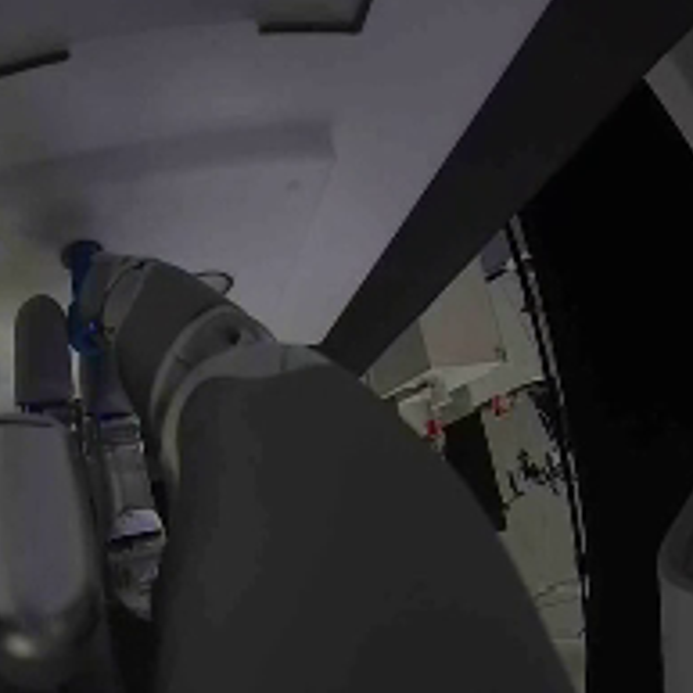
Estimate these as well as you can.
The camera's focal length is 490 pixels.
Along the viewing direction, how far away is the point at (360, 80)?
Roughly 12 centimeters

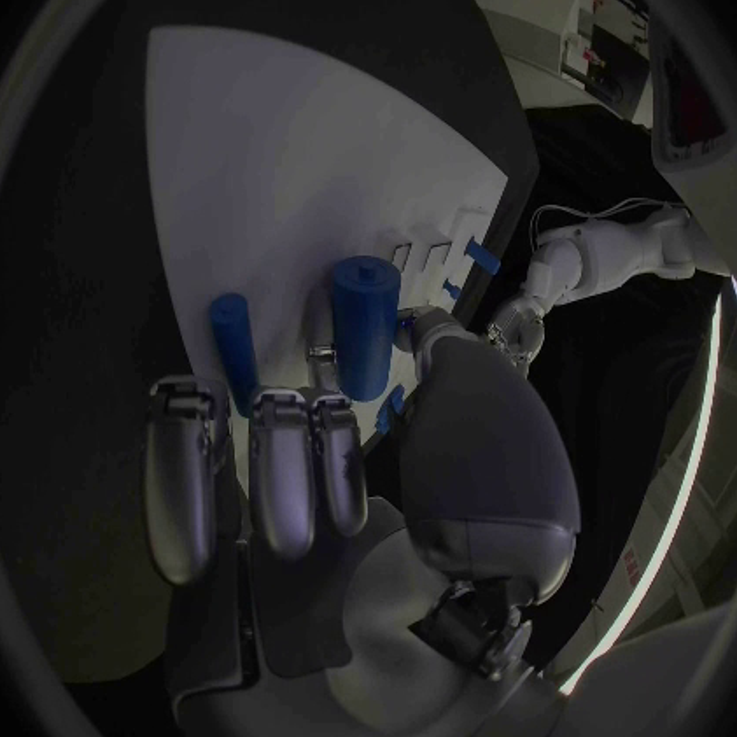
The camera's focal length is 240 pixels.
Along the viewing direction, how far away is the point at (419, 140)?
Roughly 11 centimeters

